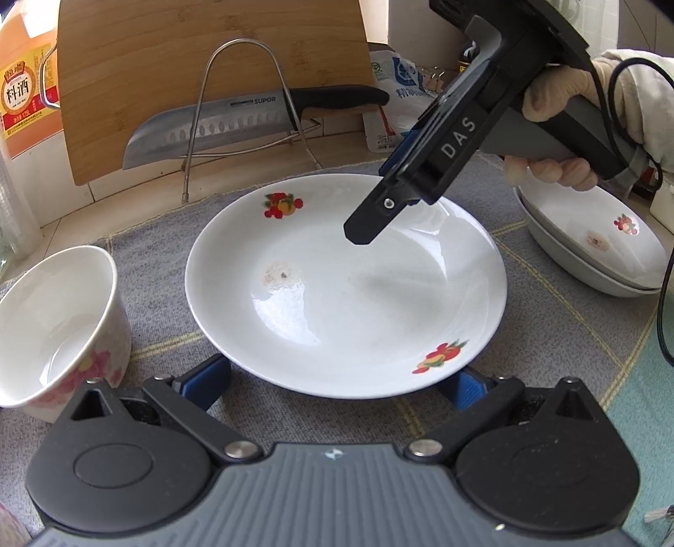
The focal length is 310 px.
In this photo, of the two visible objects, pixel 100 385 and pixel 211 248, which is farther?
pixel 211 248

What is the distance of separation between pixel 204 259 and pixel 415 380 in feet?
0.426

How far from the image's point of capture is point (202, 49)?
0.226 meters

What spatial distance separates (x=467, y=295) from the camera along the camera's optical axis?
16.2 centimetres

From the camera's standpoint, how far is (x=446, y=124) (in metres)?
0.108

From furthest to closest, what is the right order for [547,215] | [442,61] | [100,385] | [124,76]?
[442,61] > [547,215] > [124,76] > [100,385]

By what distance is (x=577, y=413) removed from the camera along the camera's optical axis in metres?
0.065

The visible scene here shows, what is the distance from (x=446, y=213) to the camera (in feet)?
0.672

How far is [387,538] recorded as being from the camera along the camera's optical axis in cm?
3.6

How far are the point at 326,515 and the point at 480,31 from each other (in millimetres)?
229

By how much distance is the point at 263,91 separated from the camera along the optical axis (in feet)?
0.883

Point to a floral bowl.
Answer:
(55, 324)

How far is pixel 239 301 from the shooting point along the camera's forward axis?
169 millimetres

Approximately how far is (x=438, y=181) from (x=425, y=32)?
0.440m

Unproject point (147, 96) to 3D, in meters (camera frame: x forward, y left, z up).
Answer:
(0.220, 0.176, 0.177)

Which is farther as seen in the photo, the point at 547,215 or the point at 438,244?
the point at 547,215

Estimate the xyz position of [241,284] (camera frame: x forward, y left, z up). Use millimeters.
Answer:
(181, 54, -1)
